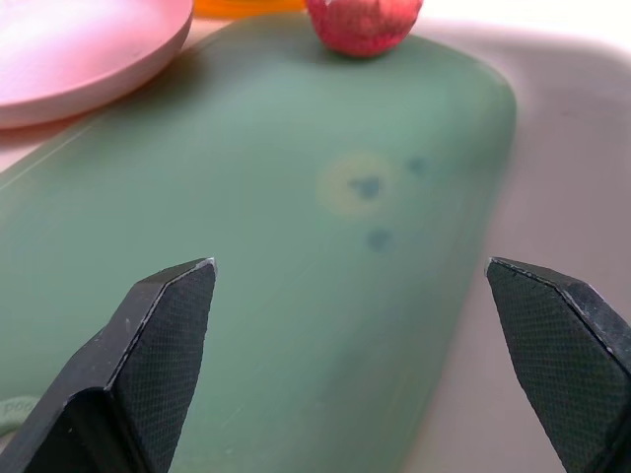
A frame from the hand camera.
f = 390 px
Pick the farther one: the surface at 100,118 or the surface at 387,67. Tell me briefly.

The surface at 387,67 lies farther out.

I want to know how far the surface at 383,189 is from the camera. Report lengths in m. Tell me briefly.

0.19 metres.

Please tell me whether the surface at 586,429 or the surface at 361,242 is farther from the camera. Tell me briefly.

My answer is the surface at 361,242.

